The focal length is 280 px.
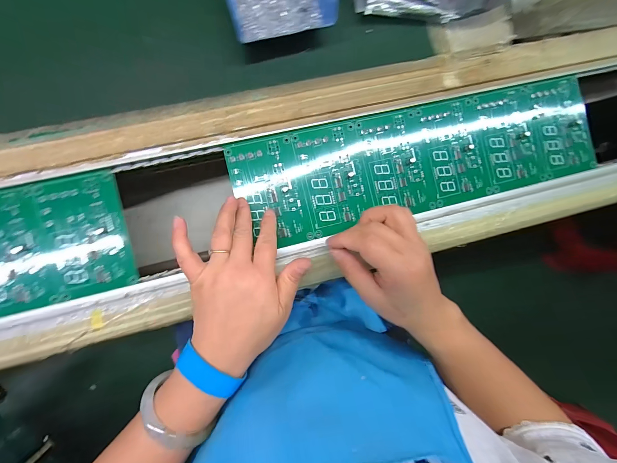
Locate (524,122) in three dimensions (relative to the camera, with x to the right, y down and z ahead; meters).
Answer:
(0.271, -0.137, 0.356)

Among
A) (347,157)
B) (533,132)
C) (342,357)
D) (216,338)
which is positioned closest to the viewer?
(216,338)

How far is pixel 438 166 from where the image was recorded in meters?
0.34

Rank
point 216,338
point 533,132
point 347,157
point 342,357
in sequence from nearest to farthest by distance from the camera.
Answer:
point 216,338 < point 342,357 < point 347,157 < point 533,132

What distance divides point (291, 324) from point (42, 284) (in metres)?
0.28

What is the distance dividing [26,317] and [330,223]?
0.32 m

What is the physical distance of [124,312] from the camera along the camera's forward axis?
0.28m

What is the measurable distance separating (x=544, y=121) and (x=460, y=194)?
154mm

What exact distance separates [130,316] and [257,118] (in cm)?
24.3

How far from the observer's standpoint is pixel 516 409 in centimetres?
29.2

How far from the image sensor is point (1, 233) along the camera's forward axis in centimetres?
28.3

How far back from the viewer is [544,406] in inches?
11.67

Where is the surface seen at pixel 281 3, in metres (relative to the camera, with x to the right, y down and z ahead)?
(-0.028, -0.240, 0.298)

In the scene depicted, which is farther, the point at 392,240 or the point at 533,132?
the point at 533,132

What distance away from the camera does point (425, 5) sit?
1.047 feet

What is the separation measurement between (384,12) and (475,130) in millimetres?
173

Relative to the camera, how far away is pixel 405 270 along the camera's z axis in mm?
230

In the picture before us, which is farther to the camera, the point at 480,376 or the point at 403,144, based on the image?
the point at 403,144

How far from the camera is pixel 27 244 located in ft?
0.93

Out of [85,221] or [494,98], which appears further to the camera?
[494,98]

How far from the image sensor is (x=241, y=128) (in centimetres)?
30.5

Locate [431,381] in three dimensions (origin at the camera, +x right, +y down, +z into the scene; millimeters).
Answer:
(109, 133, 251)

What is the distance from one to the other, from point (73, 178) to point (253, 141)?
188mm
